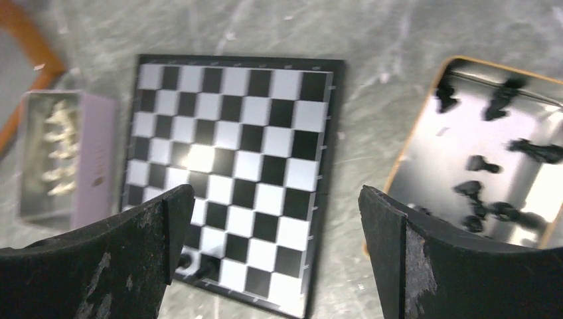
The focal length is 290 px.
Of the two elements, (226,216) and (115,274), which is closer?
(115,274)

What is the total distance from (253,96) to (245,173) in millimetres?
89

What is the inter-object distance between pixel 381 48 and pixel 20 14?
0.561 m

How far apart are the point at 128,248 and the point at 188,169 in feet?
0.902

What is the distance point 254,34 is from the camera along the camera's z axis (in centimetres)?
35.1

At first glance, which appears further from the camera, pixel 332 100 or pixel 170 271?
pixel 332 100

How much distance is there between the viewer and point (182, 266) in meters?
0.346

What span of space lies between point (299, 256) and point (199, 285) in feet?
0.436

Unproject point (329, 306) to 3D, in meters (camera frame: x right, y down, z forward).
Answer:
(0.047, 0.162, 0.314)

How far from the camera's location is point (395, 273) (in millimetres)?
101

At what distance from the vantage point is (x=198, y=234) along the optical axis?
0.348 metres

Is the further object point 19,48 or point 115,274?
point 19,48

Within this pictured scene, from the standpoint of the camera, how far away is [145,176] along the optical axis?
0.376 meters

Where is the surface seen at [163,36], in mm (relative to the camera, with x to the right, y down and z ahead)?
(-169, -167, 393)

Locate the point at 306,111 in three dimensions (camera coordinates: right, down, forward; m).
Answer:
(0.021, -0.051, 0.311)

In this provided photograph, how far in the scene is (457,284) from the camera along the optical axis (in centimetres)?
6.4

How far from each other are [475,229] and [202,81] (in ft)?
1.099

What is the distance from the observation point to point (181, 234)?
135mm

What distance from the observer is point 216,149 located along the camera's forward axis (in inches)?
13.53

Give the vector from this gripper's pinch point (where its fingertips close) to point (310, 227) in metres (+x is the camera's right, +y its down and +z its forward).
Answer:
(0.031, 0.055, 0.157)

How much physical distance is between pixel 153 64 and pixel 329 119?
24.7 centimetres

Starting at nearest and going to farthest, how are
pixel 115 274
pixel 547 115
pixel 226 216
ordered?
pixel 115 274 < pixel 547 115 < pixel 226 216

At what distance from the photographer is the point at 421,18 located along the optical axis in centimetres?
29.3

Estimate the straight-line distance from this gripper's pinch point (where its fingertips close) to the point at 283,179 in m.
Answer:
0.167

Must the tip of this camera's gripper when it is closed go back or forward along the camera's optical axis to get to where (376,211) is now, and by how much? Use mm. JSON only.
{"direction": "back", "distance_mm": 29}

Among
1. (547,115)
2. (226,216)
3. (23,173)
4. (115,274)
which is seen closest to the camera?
(115,274)

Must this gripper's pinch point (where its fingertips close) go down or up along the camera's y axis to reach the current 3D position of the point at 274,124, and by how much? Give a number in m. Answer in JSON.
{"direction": "up", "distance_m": 0.056}
